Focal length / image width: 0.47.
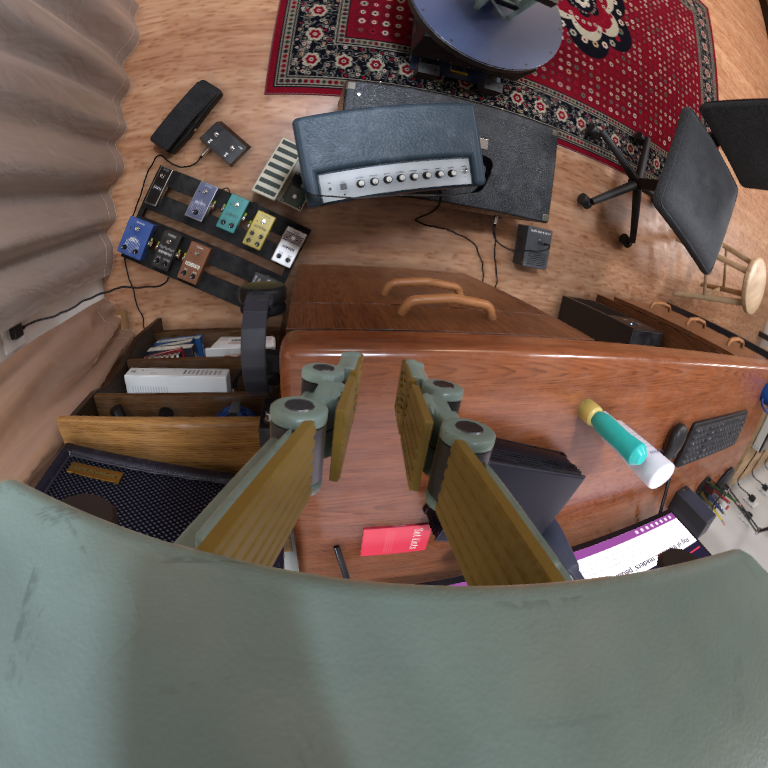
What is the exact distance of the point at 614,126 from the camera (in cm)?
100.0

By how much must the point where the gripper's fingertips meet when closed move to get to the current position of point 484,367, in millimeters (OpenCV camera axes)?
(134, -27, 257)

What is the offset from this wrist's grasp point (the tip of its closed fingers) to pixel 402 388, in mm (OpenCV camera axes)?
(13, -3, -2)

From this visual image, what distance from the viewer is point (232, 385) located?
906mm

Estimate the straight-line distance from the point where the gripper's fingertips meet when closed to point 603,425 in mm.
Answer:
440

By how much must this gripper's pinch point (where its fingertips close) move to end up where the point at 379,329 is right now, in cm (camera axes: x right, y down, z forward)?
(-0.4, -8.0, 28.7)

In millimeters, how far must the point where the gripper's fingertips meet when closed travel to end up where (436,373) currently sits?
257

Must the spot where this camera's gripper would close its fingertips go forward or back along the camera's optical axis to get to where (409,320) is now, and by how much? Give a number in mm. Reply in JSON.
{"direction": "forward", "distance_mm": 337}

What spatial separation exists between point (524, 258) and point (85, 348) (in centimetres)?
140.9

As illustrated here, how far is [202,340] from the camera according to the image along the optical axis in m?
1.035

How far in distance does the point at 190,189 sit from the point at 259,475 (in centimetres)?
114.1

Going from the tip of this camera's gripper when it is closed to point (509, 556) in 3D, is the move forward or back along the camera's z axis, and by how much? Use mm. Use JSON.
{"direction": "back", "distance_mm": 124}

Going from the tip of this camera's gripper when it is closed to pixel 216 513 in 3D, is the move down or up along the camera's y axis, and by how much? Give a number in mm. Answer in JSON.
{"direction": "down", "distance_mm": 22}

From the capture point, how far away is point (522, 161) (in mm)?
813

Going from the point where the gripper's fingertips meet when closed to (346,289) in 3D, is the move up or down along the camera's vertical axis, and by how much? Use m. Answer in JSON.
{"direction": "up", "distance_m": 0.196}

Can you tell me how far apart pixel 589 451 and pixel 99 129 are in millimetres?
1461

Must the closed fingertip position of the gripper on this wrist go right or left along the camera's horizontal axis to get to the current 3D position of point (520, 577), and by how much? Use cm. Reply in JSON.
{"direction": "right", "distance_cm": 3.4}

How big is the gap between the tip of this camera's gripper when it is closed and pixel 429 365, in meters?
0.248

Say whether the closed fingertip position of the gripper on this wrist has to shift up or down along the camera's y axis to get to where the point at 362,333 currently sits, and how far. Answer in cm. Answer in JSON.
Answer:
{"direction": "up", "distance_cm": 6.9}

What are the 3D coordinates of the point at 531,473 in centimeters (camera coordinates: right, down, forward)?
(20.9, 12.7, 46.9)
